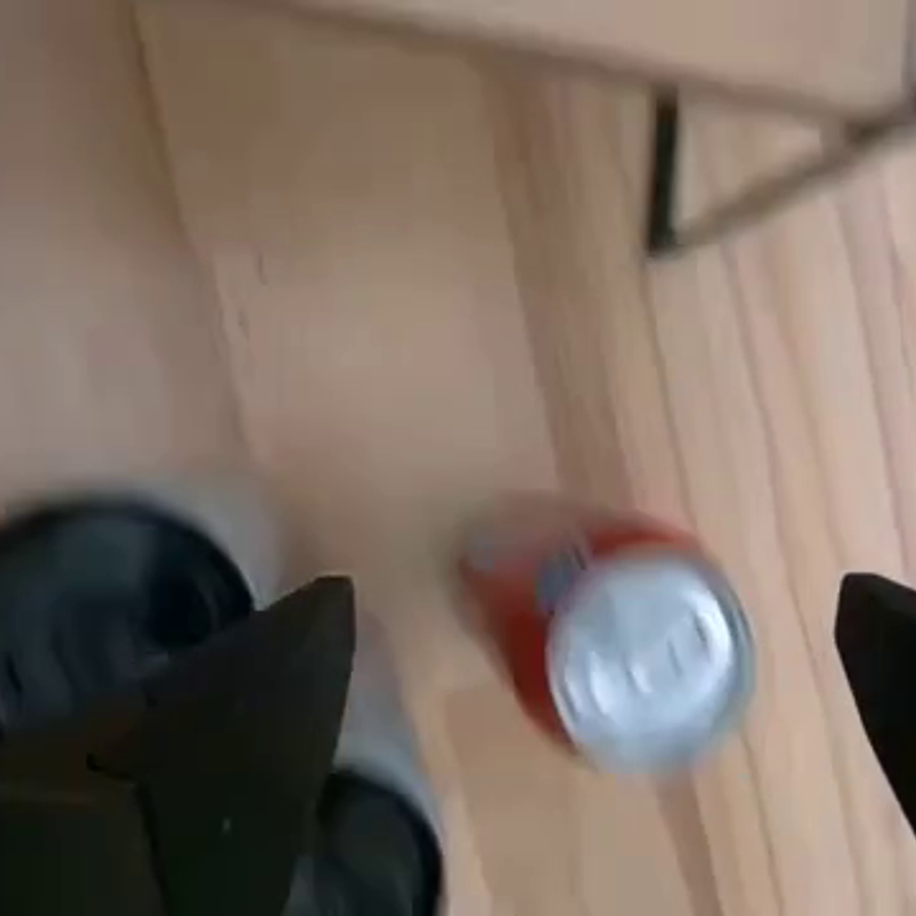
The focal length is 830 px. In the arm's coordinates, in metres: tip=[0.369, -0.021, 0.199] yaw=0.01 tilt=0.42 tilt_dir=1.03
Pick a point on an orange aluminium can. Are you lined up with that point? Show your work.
Orange aluminium can: pixel (599, 589)
Going straight down, the gripper lands at: (435, 505)
Error right in the image ≈ 0.026 m
Error up in the image ≈ -0.013 m
Image right, in the arm's axes = (cos(yaw), sin(yaw)) = (cos(0.01), sin(0.01)) = (1.000, 0.010)
Image up, in the arm's axes = (-sin(yaw), cos(yaw)) = (-0.010, 1.000)
Move = error right × image right + error up × image up = 0.026 × (1.000, 0.010) + (-0.013) × (-0.010, 1.000) = (0.026, -0.013) m
New position = tip + move = (0.369, -0.021) + (0.026, -0.013) = (0.395, -0.034) m
Distance to move = √(0.026² + (-0.013)²) = 0.029 m
Lined up (within 0.02 m)? 0.029 ≥ 0.02, so no
